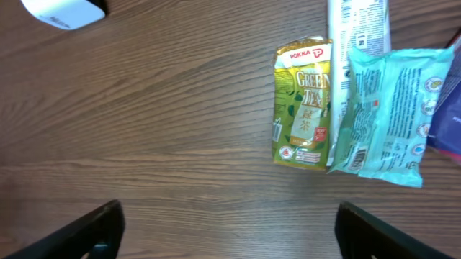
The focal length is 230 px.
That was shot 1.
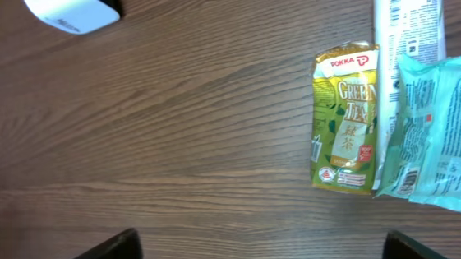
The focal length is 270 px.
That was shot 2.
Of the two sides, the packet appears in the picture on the right.
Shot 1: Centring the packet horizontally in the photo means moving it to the left.
